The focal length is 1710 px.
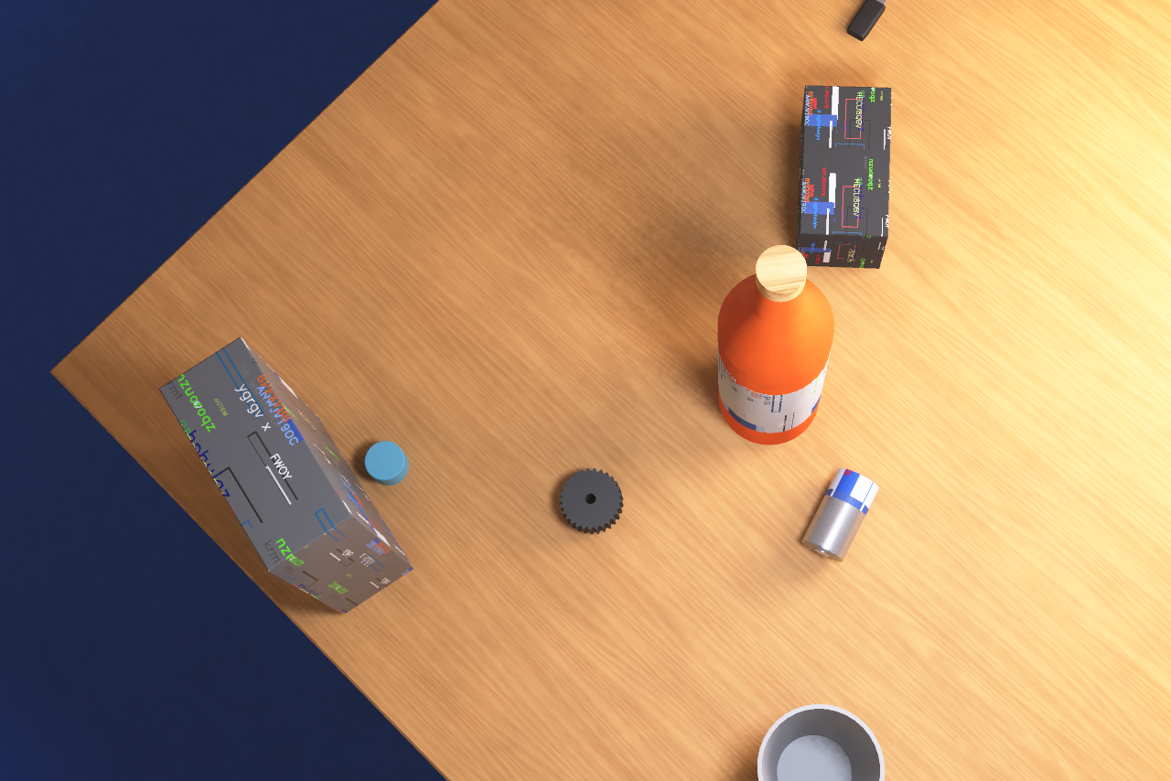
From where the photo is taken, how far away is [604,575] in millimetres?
1269

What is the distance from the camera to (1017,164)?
4.346ft

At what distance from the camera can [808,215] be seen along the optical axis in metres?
1.249

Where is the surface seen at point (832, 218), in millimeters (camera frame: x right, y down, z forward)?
(181, -126, 1247)

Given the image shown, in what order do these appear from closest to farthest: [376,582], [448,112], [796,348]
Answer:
1. [796,348]
2. [376,582]
3. [448,112]

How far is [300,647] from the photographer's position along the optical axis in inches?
80.88

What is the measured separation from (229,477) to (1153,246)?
713mm

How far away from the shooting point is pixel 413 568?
4.194 ft

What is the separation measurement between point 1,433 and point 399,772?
2.190 feet

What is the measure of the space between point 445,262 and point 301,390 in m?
0.151

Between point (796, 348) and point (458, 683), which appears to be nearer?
point (796, 348)

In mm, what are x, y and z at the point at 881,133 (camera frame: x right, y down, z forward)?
(219, -190, 1261)

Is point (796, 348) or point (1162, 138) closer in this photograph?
point (796, 348)

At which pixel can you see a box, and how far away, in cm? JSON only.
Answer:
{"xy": [844, 176], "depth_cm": 125.5}

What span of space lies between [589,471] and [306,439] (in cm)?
25.0

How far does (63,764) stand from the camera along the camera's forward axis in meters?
2.041

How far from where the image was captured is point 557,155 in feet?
4.452

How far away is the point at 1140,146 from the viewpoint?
1320 millimetres
